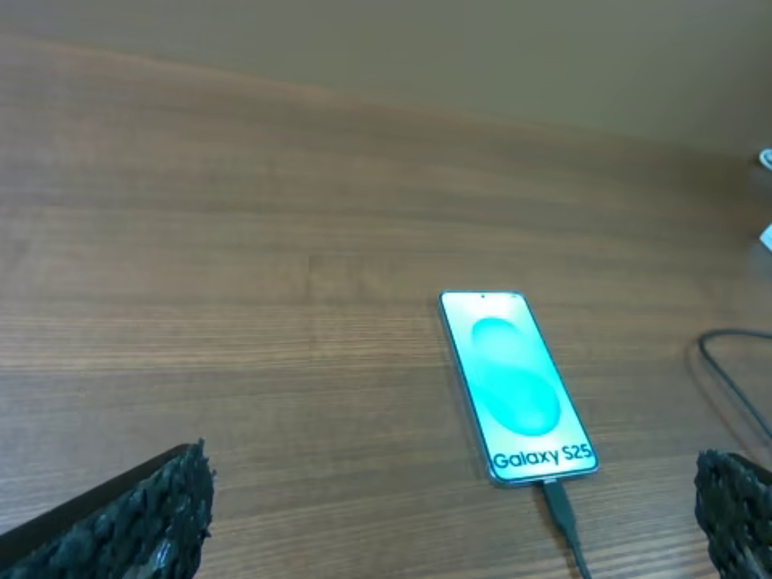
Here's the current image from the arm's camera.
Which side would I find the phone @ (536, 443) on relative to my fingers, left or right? right
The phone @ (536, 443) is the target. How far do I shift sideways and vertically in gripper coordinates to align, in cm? 4.3 centimetres to the right; 14.4 centimetres down
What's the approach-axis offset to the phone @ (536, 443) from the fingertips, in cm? 16.7 centimetres
